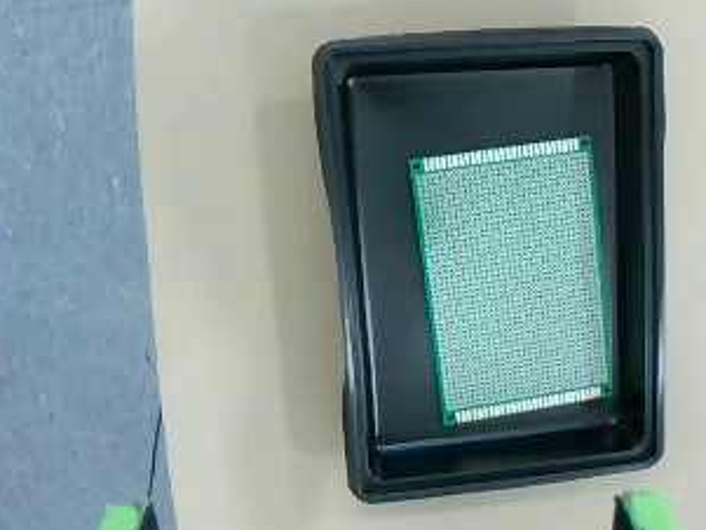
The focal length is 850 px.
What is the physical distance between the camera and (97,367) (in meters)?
1.254

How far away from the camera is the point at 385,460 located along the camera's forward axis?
36.0 cm

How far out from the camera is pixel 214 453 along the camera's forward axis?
0.369 m

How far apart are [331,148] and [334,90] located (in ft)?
0.072

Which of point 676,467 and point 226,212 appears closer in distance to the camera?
point 226,212

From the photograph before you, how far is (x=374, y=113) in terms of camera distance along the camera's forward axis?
34.1 centimetres

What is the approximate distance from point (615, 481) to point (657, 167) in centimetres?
15.6

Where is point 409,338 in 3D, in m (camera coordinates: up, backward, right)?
(-0.032, -0.361, 0.024)

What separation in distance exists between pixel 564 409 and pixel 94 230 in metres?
0.976

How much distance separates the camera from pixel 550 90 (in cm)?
34.3

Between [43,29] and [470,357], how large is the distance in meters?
1.012

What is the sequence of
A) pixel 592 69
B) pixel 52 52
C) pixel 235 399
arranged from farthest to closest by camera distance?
pixel 52 52
pixel 235 399
pixel 592 69

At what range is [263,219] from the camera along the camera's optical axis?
13.81 inches

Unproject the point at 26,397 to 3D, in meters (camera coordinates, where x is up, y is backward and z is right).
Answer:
(-0.209, -1.258, -0.515)

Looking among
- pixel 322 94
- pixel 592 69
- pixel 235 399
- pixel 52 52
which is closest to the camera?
pixel 322 94

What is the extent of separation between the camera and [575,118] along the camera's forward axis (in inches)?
13.61

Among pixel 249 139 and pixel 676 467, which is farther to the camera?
pixel 676 467

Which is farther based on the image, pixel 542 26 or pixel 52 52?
pixel 52 52

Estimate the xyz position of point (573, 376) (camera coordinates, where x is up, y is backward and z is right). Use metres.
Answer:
(-0.050, -0.368, 0.099)

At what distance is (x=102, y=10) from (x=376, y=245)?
3.132 ft

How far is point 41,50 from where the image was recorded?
3.801ft

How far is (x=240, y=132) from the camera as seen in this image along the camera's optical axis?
344 mm

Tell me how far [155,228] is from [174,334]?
0.046 metres
